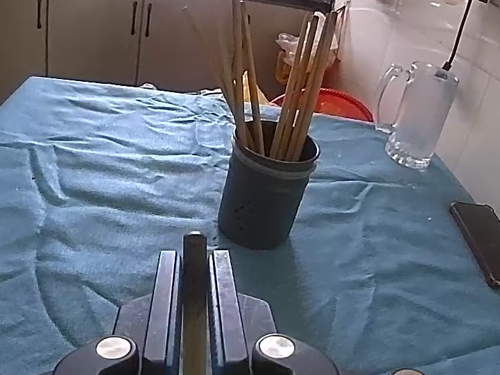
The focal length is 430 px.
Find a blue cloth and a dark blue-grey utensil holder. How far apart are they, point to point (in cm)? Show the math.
Blue cloth: at (74, 217), depth ≈ 40.0 cm
Dark blue-grey utensil holder: at (265, 191), depth ≈ 36.8 cm
Gap in the image plane ≈ 18.1 cm
Depth gap = 40.0 - 36.8 = 3.2 cm
Straight-line distance = sqrt(gap in the image plane^2 + depth gap^2) = sqrt(18.1^2 + 3.2^2) = 18.4 cm
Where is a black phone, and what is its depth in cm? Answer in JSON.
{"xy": [493, 244], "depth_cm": 43.5}
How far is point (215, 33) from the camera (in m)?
1.56
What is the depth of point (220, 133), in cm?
60.4
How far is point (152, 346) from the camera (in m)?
0.08
